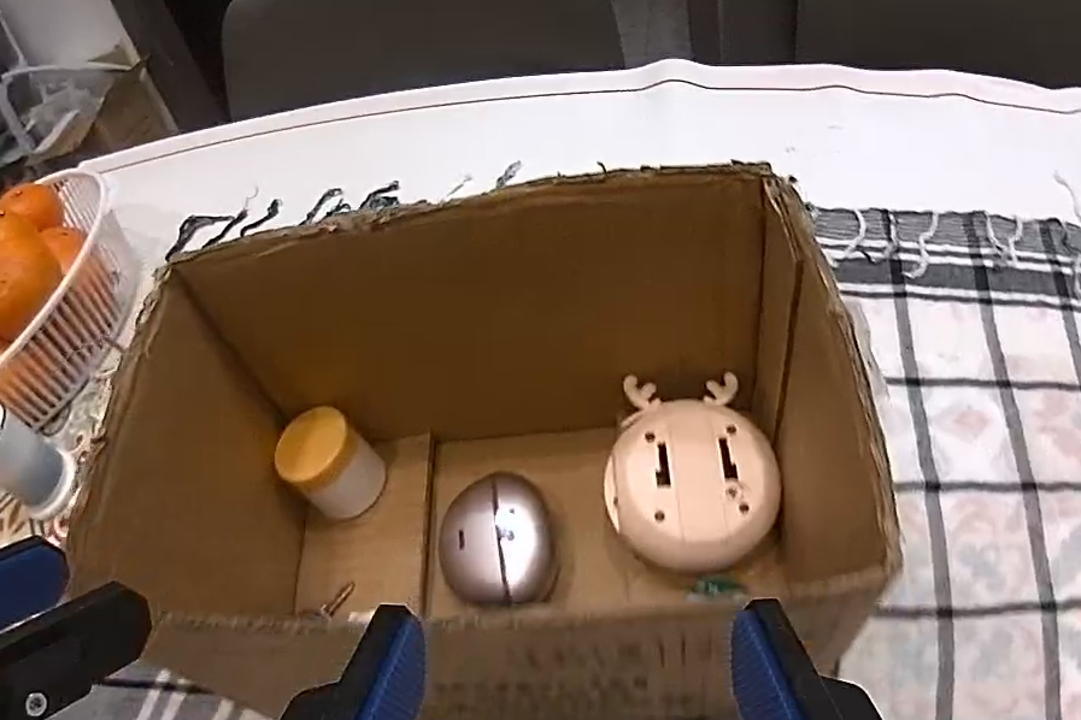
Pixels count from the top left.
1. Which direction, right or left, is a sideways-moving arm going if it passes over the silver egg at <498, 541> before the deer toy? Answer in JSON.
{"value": "right"}
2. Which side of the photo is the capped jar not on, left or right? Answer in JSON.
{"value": "right"}
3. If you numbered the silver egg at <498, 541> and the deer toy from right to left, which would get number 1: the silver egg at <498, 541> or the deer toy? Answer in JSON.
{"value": "the deer toy"}
